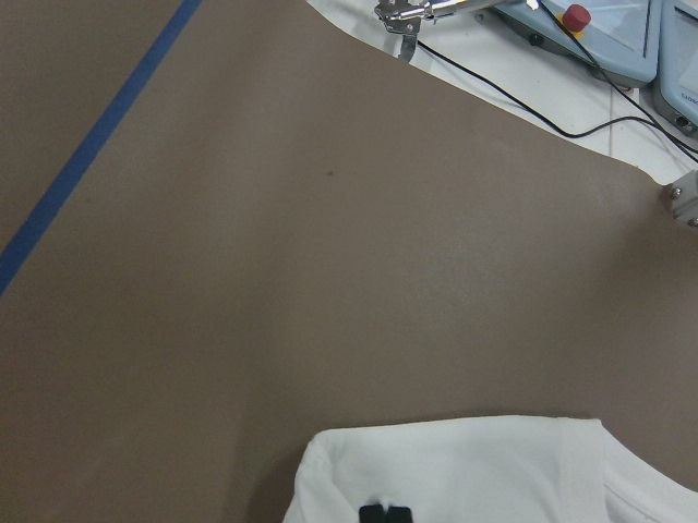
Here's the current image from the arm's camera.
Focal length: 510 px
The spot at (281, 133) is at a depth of 0.30 m.
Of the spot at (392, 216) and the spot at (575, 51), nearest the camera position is the spot at (392, 216).
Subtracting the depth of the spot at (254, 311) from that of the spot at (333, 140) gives 0.06 m.
